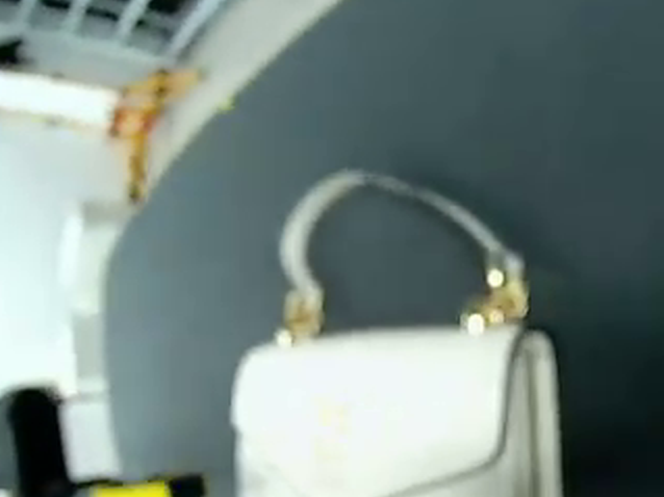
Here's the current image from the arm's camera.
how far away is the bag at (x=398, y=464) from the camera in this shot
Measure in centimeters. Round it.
17 cm
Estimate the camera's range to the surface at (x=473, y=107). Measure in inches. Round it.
10 in
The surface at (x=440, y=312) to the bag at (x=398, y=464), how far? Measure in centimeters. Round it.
9 cm
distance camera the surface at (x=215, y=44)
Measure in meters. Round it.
2.72 m
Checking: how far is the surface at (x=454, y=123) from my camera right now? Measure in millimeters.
252 mm
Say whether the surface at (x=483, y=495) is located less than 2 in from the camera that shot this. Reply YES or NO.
NO
